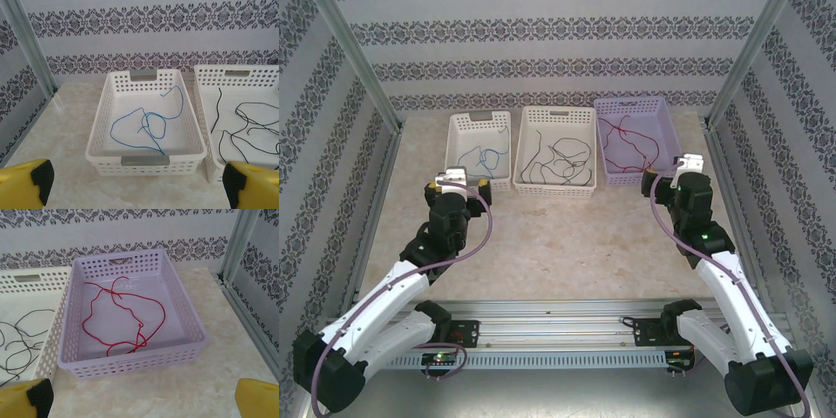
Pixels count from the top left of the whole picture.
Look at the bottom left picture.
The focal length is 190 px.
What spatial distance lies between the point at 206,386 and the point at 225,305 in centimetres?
23.4

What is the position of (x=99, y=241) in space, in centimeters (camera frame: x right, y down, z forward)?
(-10.8, -19.4, 50.8)

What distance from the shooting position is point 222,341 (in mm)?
406

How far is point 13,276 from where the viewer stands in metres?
0.490

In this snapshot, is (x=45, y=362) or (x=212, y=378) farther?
(x=212, y=378)

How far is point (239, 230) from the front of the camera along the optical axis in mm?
501

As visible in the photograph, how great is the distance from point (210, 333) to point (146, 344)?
148 mm

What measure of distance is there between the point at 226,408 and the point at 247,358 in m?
0.118

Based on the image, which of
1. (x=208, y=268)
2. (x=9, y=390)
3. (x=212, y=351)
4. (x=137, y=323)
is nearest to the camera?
(x=9, y=390)

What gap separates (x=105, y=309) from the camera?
484 mm

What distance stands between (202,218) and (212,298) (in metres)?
0.211

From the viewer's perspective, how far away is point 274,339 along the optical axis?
43.2 centimetres

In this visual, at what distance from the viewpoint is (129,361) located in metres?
0.301

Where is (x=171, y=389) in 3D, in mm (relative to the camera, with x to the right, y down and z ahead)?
(58, 140, 337)

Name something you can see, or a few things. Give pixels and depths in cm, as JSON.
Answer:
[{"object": "lilac basket", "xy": [181, 311], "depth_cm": 42.4}]

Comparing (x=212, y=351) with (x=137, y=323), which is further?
(x=137, y=323)

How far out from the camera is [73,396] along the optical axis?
0.336 meters

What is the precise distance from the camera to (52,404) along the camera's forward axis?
32.7 cm
